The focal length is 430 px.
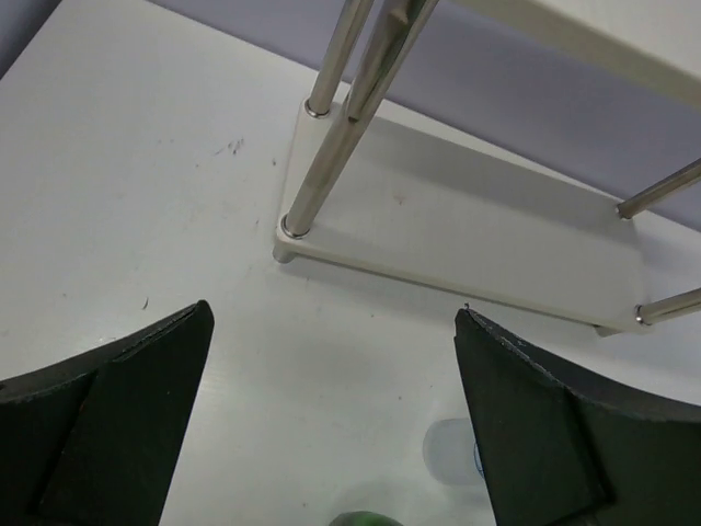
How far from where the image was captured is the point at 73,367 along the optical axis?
90 mm

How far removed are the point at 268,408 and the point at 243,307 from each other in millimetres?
105

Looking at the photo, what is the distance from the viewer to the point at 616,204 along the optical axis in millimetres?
614

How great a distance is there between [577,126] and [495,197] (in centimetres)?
20.3

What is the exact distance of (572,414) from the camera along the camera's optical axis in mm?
72

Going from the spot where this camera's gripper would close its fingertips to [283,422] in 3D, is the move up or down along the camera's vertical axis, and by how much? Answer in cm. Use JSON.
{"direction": "down", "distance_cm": 13.5}

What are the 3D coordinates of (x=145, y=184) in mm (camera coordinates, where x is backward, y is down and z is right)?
(-459, -88, -220)

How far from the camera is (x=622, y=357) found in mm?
593

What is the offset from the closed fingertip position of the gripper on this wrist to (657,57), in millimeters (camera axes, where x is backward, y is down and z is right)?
(-59, -120, 158)

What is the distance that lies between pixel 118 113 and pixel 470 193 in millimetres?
420

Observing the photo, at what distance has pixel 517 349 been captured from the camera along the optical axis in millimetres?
104

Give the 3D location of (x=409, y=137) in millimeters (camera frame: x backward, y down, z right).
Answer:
(-525, -157, 74)

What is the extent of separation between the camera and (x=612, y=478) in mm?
61

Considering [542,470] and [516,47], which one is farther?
[516,47]

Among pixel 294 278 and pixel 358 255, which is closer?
pixel 358 255

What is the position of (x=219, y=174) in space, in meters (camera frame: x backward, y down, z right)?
(-0.493, -0.105, -0.149)

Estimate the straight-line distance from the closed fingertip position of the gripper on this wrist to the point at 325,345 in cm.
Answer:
31.8

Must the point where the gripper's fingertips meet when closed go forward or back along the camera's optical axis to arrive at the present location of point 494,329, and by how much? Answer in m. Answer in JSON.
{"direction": "back", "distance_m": 0.030}

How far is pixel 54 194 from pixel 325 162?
29.5 centimetres

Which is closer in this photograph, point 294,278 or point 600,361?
point 294,278

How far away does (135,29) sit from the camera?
0.53 metres

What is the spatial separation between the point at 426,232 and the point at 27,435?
0.44m

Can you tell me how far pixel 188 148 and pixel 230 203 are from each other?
0.271ft

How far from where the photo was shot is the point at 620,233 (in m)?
0.59

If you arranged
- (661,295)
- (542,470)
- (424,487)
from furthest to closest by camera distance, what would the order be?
1. (661,295)
2. (424,487)
3. (542,470)

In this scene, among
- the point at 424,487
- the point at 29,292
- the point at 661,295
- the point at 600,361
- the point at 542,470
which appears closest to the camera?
the point at 542,470

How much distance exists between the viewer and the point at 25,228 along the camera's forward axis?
404 millimetres
